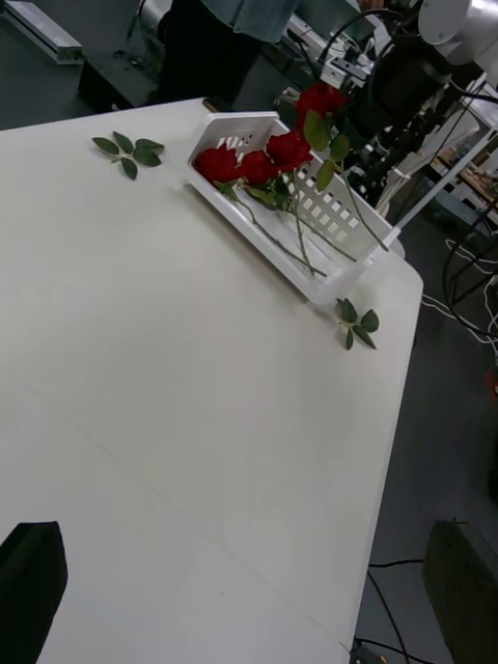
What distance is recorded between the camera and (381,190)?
3.918 feet

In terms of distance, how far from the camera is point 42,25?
84.60 inches

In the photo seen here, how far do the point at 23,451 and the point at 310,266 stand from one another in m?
0.557

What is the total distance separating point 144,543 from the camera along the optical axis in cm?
36.0

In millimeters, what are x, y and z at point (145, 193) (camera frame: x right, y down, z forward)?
(-164, -225, 658)

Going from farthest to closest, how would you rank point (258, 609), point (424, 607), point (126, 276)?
point (424, 607), point (126, 276), point (258, 609)

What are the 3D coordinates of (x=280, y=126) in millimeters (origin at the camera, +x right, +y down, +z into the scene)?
(70, -430, 843)

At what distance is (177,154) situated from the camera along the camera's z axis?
2.571 ft

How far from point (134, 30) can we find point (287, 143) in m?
2.991

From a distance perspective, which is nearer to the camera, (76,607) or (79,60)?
(76,607)

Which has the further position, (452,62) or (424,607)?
(424,607)

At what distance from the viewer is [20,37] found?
84.17 inches

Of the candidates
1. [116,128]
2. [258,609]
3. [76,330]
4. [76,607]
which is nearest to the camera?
[76,607]

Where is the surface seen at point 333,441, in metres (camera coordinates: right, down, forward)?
(0.117, 0.148, 0.550)

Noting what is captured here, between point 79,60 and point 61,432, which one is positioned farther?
point 79,60

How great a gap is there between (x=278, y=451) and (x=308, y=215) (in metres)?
0.561

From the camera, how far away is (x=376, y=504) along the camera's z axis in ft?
1.717

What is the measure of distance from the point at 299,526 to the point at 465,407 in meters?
2.228

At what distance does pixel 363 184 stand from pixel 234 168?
0.562 metres

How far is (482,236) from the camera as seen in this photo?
386.6cm

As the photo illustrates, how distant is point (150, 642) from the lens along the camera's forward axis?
320mm

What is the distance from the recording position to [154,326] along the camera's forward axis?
50.7cm

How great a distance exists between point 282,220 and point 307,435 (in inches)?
17.90
